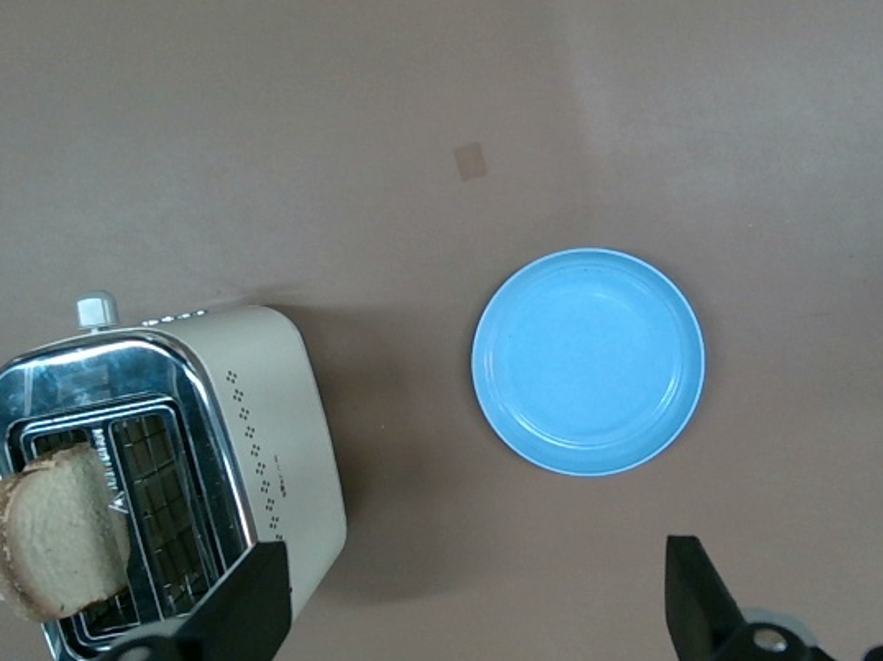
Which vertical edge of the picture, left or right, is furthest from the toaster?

right

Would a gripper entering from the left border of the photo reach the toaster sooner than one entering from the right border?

yes

